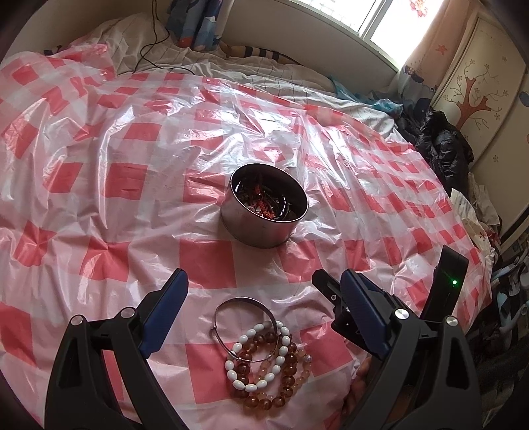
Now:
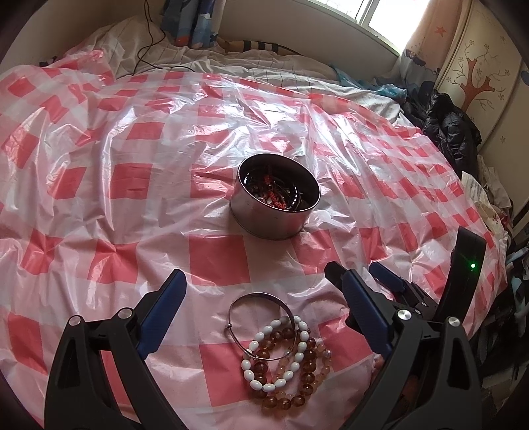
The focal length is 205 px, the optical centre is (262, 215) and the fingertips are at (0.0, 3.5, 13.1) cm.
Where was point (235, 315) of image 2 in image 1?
[221, 318]
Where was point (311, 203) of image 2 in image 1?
[299, 214]
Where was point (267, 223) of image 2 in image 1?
[255, 231]
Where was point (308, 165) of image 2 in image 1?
[298, 177]
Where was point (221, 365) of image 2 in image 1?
[206, 364]
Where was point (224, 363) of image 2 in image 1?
[208, 362]
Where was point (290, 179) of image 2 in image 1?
[280, 190]
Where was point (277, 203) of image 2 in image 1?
[266, 212]
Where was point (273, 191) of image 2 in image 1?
[263, 200]
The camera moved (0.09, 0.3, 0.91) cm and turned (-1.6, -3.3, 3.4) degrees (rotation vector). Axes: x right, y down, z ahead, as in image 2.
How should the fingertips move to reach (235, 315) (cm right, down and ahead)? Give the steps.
In image 1: (221, 318)
Lens distortion: too large to triangulate
Depth by eye ≈ 16.2 cm
Right of the camera ≈ -2.4 cm
Down from the camera ≈ 8.7 cm
Offset = (right, down, depth) - fingertips = (-2.4, 8.7, 16.2) - (0.0, 3.5, 13.1) = (-2.4, 5.2, 3.1) cm
Between the fingers? no
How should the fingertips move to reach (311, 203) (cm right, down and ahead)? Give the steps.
In image 1: (299, 214)
Lens distortion: small
With the camera's turn undone = (299, 214) rotated by (1.6, 3.3, -3.4) degrees = (311, 206)
Parallax in y = 206 - 203 = 3 px, too small to triangulate
Depth by eye ≈ 22.6 cm
Right of the camera = (x - centre x) × depth / focal length = (311 - 262) × 22.6 / 205 = 5.4 cm
Down from the camera = (y - centre y) × depth / focal length = (203 - 215) × 22.6 / 205 = -1.3 cm
Offset = (right, down, depth) - fingertips = (5.4, -1.3, 22.6) - (0.0, 3.5, 13.1) = (5.4, -4.8, 9.5) cm
Between the fingers? no
